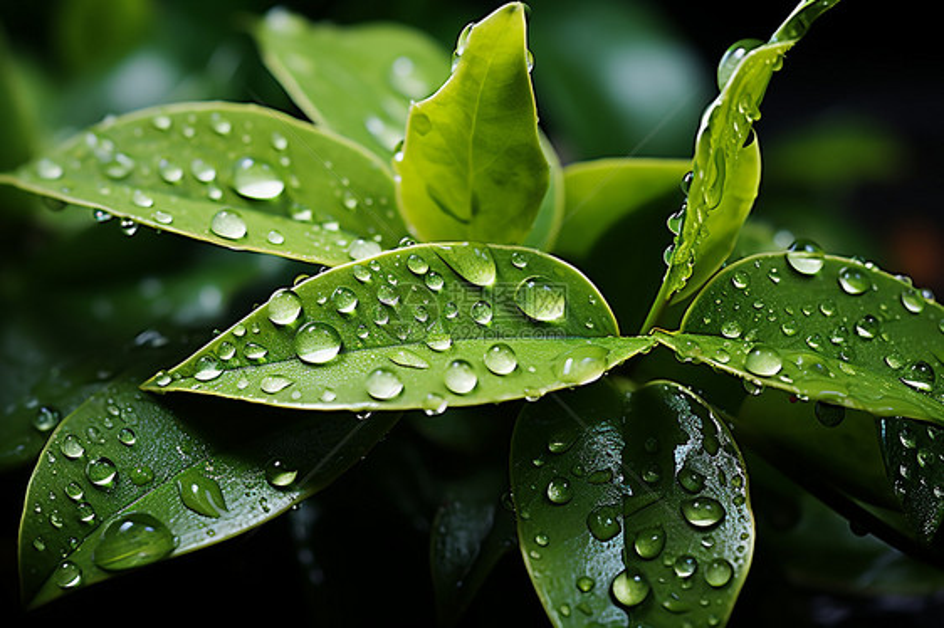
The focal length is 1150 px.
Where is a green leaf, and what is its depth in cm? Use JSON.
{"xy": [414, 334], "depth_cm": 11.5}
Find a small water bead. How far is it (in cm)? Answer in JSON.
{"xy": [133, 543], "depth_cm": 11.4}
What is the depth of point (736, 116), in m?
0.116
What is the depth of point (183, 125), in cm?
14.1
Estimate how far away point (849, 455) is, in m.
0.131
